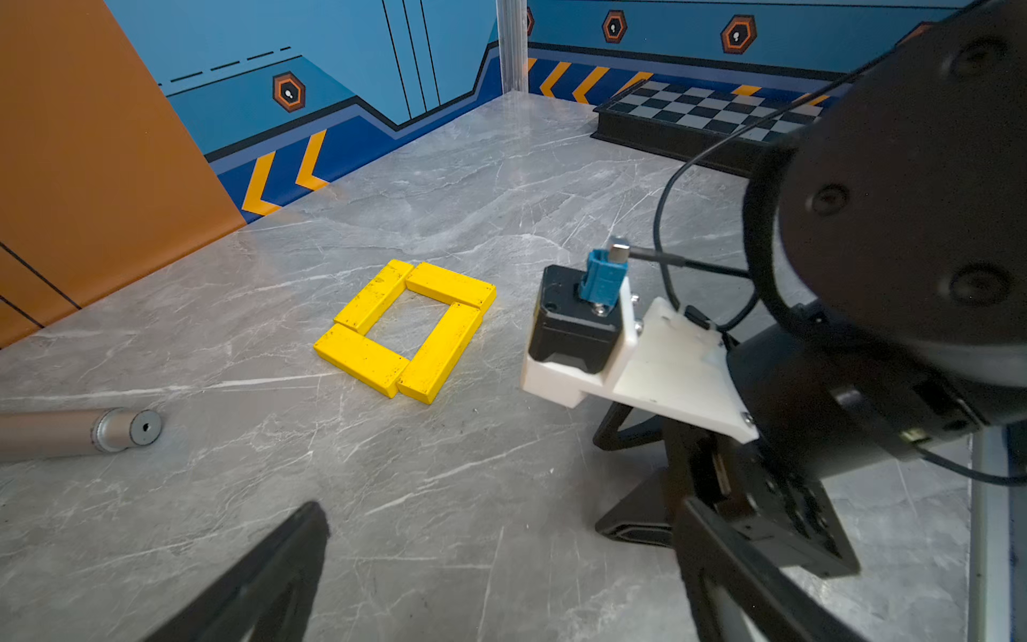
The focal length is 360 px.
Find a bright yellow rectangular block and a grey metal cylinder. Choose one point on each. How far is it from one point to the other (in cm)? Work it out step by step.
Bright yellow rectangular block: at (422, 380), depth ≈ 28.3 cm
Grey metal cylinder: at (126, 424), depth ≈ 26.5 cm
Difference across the image ≈ 21.7 cm
Depth difference = 28.3 - 26.5 = 1.8 cm
Total distance = √(difference across the image² + depth difference²) = √(21.7² + 1.8²) = 21.8 cm
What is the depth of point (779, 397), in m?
0.139
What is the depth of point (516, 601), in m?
0.200
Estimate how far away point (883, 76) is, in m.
0.077
